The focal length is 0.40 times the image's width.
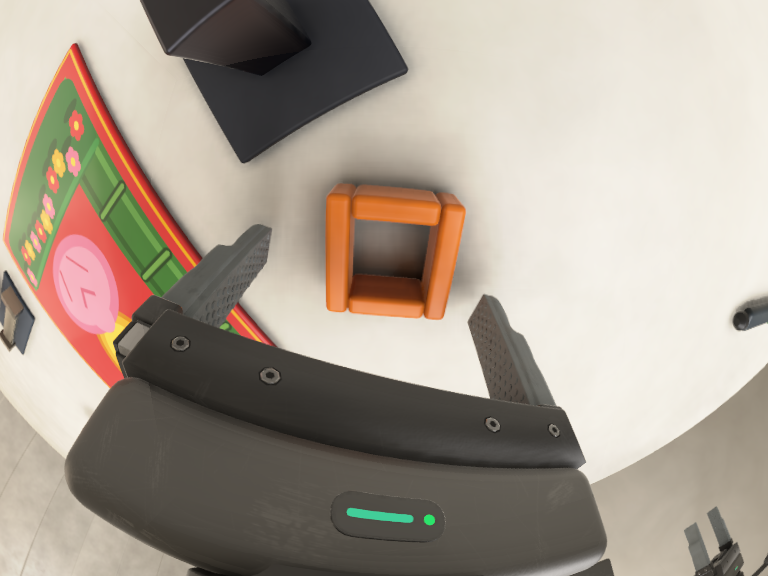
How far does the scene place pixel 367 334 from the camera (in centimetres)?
19.1

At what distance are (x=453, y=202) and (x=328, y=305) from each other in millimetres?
76

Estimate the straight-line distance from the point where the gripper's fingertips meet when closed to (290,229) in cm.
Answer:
5.3

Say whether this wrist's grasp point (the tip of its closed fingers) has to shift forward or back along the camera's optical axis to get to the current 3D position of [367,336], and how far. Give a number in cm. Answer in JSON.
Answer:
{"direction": "forward", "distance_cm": 3.9}

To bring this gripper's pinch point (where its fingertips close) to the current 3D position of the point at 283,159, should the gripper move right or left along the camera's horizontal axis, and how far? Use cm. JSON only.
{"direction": "left", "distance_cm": 4.6}

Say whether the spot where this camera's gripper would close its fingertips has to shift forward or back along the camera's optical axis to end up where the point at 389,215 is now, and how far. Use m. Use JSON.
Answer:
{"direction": "back", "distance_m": 0.027}

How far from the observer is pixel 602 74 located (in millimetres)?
105

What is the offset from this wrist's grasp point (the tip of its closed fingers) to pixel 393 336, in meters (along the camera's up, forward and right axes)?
(-0.036, 0.039, 0.010)

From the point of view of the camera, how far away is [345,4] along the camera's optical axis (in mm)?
92

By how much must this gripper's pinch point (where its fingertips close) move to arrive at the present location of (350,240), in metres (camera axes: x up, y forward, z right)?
(0.016, -0.015, -0.011)

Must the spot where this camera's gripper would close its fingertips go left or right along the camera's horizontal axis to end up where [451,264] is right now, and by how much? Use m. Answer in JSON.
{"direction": "right", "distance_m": 0.034}

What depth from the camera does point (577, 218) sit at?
14.8 centimetres

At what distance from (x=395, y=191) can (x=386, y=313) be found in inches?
2.30

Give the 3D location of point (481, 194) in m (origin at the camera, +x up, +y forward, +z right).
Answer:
(0.047, 0.145, 0.049)

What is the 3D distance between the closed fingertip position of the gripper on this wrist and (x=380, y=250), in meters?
0.017

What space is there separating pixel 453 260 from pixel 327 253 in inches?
2.22

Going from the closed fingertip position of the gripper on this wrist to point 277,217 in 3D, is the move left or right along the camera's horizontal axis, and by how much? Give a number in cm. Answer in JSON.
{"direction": "left", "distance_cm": 5.2}

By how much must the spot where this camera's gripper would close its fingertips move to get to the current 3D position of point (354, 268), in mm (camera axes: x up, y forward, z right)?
(5, 15, -12)

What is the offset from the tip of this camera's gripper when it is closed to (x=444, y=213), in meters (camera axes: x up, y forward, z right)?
(0.026, -0.028, 0.029)

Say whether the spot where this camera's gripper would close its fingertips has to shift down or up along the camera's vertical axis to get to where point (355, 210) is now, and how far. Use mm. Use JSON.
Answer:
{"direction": "up", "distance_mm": 27}
